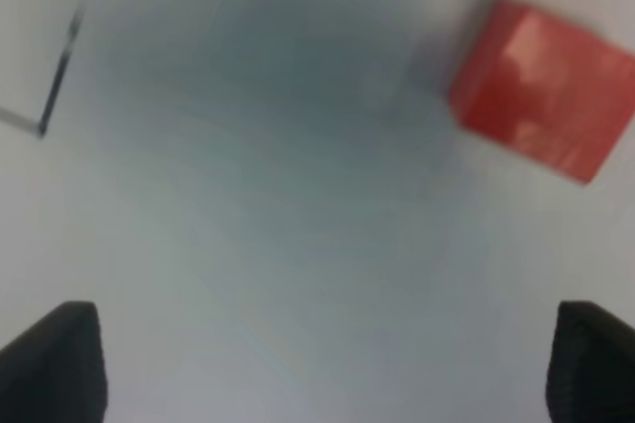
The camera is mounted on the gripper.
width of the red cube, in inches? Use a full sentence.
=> In reality, the red cube is 2.1 in wide.
